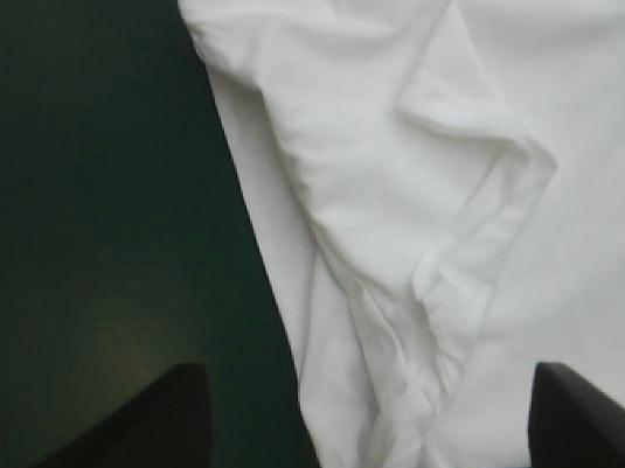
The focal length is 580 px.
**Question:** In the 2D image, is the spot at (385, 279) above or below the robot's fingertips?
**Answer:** The spot at (385, 279) appears above the robot's fingertips in the 2D image.

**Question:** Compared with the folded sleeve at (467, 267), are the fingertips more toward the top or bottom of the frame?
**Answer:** The fingertips are nearer the bottom of the frame than the folded sleeve at (467, 267).

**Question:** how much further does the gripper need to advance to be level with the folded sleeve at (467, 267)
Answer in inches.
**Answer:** That'd be 6.4 inches.

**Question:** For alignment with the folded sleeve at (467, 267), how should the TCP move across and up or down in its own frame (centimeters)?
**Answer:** You'd move 4.9 centimeters to the right and 3.7 centimeters down.

